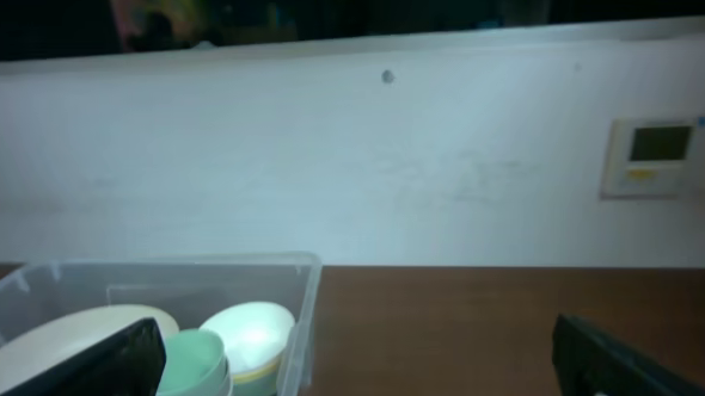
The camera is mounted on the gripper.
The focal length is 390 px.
Depth of the surface at (209,299) from the viewer? Report lengths in inches.

20.4 in.

How far into the scene is the surface at (74,323), counting from the camera? Report lengths in inches.

19.1 in.

For this image, determine the depth of the surface at (77,88). Report lengths in inches.

26.2 in.

How far into the scene is the surface at (341,124), counting from the camera? Report lengths in inches.

25.1 in.

How far does the surface at (526,87) lie from the point of view of this shot? Report lengths in inches.

23.1 in.

Could you work out the distance between the surface at (341,124) and the surface at (526,87)? Report lengths in inches.

11.5 in.

From the camera, how far is the surface at (669,273)? Report lengths in inches.

25.5 in.

how far away is the surface at (669,273) from the surface at (209,299)
Report lengths in inches.

28.9 in.

